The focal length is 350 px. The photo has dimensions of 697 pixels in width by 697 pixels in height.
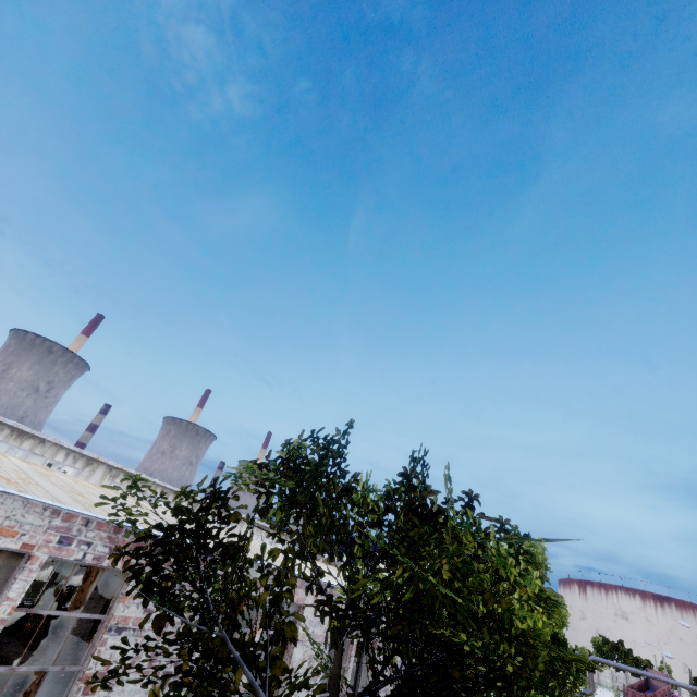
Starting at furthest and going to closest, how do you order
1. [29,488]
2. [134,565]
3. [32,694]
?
[32,694], [29,488], [134,565]

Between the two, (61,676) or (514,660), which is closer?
(514,660)

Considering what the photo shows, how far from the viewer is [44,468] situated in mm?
10250

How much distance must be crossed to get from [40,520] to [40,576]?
25.1 metres

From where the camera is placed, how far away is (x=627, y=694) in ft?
165

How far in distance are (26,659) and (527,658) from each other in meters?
17.9

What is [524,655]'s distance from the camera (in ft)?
13.1

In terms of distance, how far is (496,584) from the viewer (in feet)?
14.3

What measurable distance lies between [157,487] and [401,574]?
32.1 m

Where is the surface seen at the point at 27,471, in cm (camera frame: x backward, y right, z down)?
(-856, -788, 301)

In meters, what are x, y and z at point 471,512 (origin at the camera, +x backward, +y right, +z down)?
(-4.99, 1.75, 2.35)

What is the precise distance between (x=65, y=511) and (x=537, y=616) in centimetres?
814

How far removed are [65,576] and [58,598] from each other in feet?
41.8

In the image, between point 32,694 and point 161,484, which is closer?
point 32,694

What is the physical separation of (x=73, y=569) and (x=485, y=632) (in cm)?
3099

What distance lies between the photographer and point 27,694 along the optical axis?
8.05m

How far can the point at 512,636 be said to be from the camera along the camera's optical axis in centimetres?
408

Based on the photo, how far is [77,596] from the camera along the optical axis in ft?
30.1

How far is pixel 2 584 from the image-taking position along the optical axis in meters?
11.9

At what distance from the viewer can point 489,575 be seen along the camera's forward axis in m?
4.62

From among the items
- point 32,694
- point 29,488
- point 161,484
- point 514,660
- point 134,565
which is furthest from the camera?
point 161,484

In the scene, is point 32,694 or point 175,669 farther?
point 32,694

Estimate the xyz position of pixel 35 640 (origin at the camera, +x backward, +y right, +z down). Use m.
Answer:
(-13.98, -12.56, 11.73)
